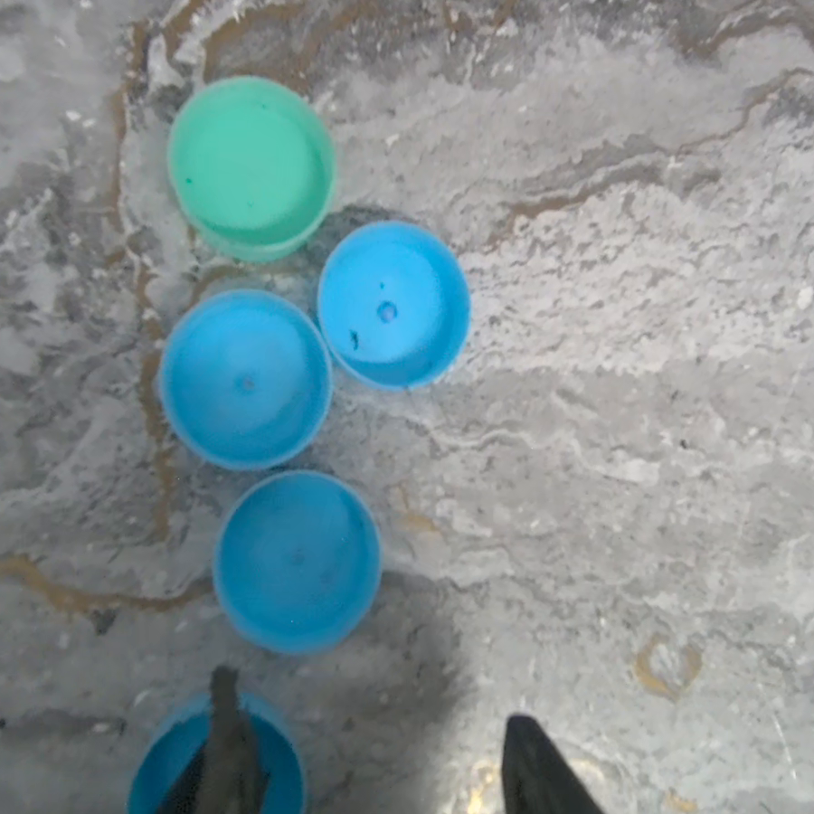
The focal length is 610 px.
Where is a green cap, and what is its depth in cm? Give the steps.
Location: (253, 163)
Opposite edges: (188, 219), (317, 116)
Apparent span = √((317 - 188)² + (219 - 116)²) = 165 px
True span ≈ 2.6 cm
Depth = focal length · true span / apparent span = 610 · 2.6 / 165 = 9.6 cm
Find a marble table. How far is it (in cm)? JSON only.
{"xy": [746, 461], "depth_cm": 12.5}
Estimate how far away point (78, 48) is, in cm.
9.9
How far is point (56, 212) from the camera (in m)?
0.097
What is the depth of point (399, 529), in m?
0.107
